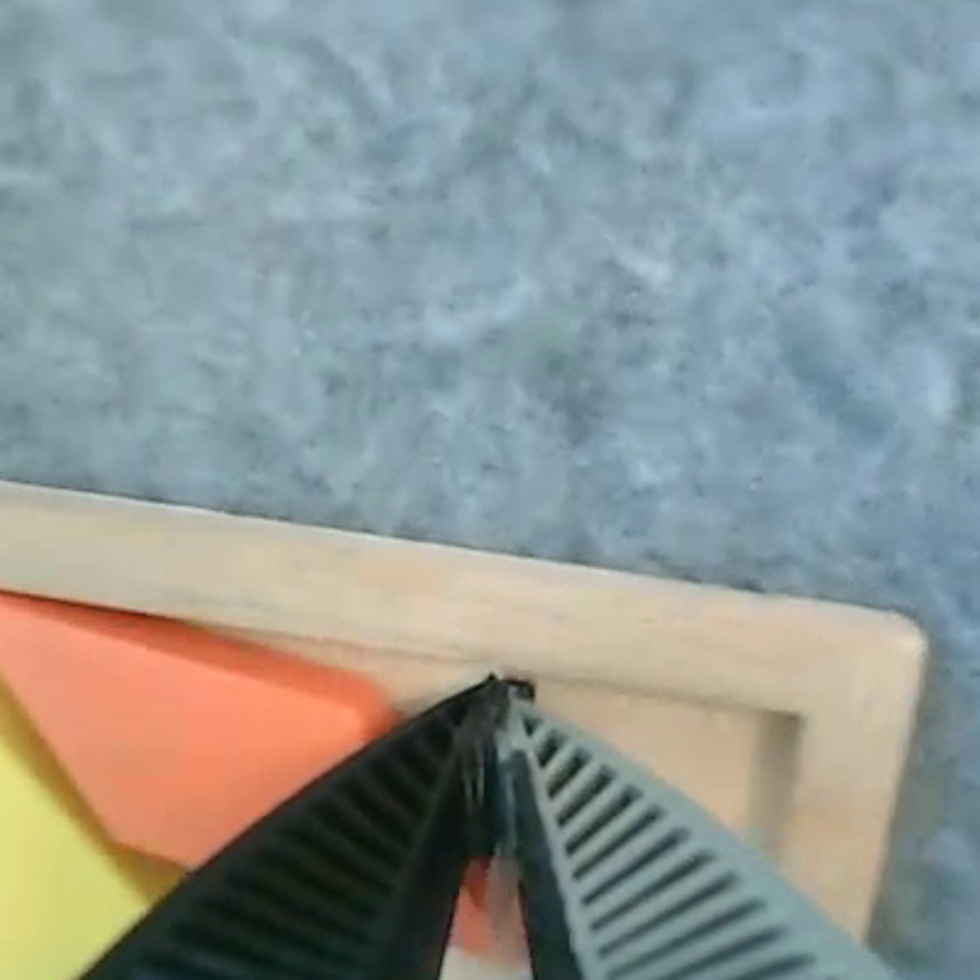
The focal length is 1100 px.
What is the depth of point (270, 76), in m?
0.11
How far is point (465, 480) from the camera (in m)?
0.12
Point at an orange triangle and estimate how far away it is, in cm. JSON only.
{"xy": [174, 717], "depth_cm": 12.5}
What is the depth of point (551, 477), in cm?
11.7
